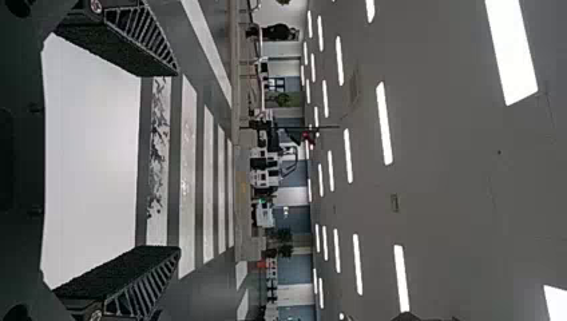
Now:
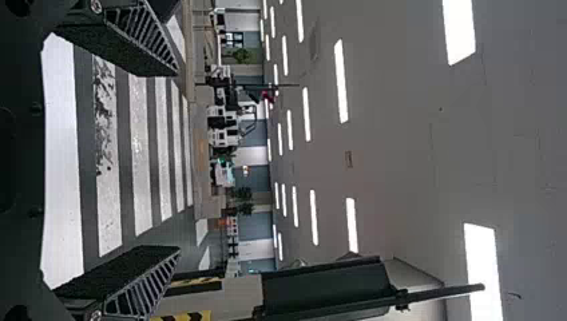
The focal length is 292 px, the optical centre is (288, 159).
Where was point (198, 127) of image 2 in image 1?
[241, 170]
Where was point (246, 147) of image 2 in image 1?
[287, 188]
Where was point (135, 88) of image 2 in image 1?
[186, 135]
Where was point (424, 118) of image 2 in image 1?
[480, 161]
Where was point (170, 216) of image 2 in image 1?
[212, 257]
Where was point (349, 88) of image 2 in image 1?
[393, 130]
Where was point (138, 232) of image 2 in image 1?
[181, 274]
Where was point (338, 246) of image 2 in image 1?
[386, 299]
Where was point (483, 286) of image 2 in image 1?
out of view
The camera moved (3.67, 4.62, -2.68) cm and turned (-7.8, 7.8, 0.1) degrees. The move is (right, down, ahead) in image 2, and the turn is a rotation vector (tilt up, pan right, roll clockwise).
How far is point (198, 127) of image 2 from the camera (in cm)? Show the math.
Match in image 1: (241, 170)
Lens distortion: small
With the camera's turn undone = (241, 170) rotated by (7.8, -7.8, -0.1) degrees = (199, 130)
Parallax in y = 130 - 127 = 3 px, too small to triangulate
Depth: about 706.9 cm
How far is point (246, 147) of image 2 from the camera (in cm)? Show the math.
Match in image 1: (287, 188)
Lens distortion: small
With the camera's turn undone = (287, 188) rotated by (7.8, -7.8, -0.1) degrees = (247, 148)
Parallax in x = 247 - 246 = 1 px, too small to triangulate
Depth: about 1384.1 cm
